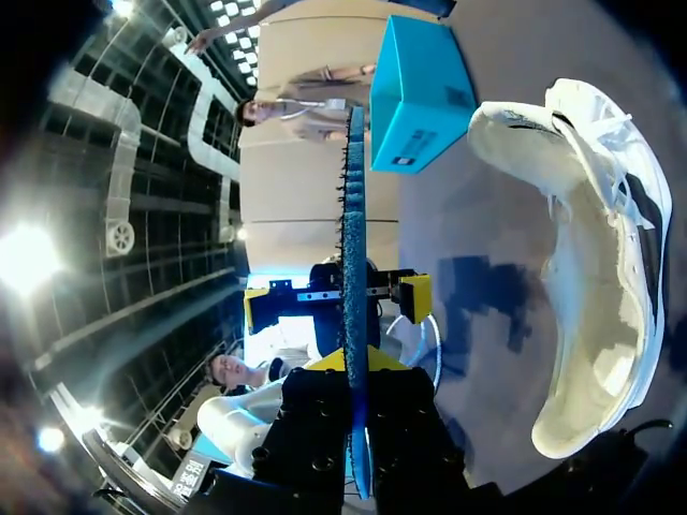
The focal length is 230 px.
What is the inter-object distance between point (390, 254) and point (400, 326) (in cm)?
119.1

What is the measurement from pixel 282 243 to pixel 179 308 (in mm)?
3963

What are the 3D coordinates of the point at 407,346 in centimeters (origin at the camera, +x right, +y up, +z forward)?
(17.0, -28.9, 74.8)

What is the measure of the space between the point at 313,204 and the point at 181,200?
12.953 ft

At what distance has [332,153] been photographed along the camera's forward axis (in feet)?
5.411

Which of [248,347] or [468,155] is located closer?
[468,155]

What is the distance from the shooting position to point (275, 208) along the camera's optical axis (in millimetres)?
1791

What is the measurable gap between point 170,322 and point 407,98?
17.732 ft

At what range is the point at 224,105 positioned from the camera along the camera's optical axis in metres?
3.882

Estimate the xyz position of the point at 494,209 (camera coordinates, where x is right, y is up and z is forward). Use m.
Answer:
(0.208, 0.083, 0.296)

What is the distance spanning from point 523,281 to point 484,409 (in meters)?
0.223

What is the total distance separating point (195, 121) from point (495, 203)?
5552 millimetres

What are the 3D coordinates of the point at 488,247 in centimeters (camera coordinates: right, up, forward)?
(20.6, 2.6, 31.7)

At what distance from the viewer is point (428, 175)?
1.791 ft

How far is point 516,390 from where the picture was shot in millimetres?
216

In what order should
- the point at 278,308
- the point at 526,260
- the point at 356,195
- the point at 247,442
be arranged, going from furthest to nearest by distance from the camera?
the point at 247,442 → the point at 526,260 → the point at 278,308 → the point at 356,195

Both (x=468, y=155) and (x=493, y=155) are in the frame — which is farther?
(x=468, y=155)

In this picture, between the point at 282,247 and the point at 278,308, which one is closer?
the point at 278,308

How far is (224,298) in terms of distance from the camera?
17.807 ft

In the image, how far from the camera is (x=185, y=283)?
13.028 feet

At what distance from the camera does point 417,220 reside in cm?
66.1

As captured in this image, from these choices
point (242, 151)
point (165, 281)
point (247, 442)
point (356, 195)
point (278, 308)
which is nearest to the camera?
point (356, 195)

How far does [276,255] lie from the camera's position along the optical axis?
1.944 metres
